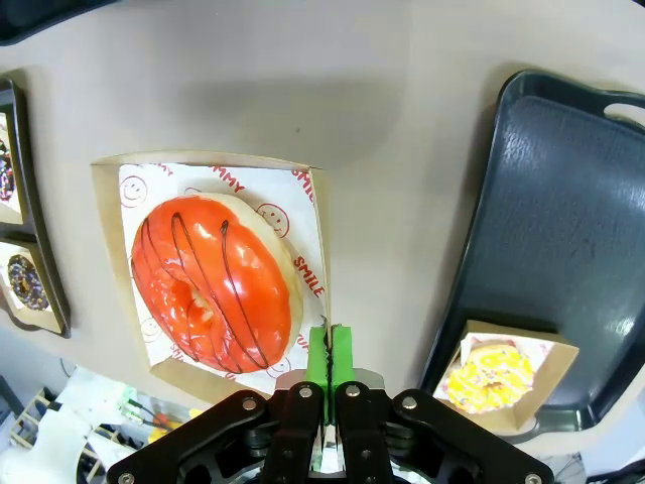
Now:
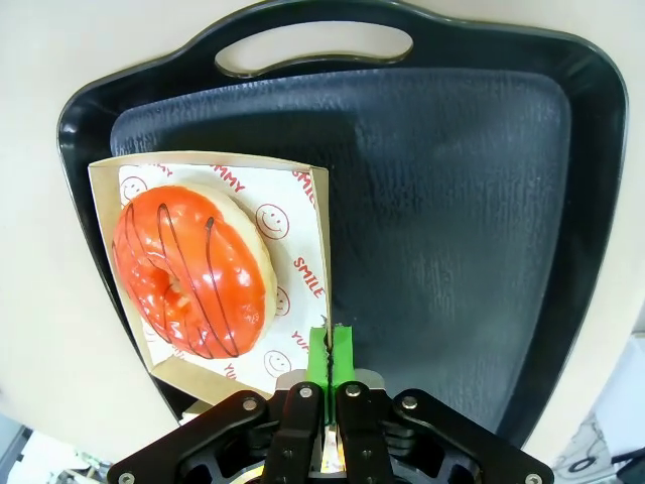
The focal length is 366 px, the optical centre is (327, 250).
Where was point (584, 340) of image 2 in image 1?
out of view
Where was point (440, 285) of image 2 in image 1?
[635, 256]
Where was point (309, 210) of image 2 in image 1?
moved
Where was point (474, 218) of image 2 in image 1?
out of view
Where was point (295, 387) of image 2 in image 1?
on the gripper
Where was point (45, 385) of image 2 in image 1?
hidden
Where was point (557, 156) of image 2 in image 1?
out of view
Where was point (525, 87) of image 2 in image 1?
out of view
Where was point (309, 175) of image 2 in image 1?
moved
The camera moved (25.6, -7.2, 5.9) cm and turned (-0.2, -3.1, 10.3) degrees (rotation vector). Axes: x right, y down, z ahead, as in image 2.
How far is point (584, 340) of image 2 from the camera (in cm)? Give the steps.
Same point in image 1: out of view, so can't triangulate
Depth by eye ≈ 21.3 cm
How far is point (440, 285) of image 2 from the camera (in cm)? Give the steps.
Same point in image 1: (635, 256)
Lens distortion: too large to triangulate
Depth by eye ≈ 19.8 cm
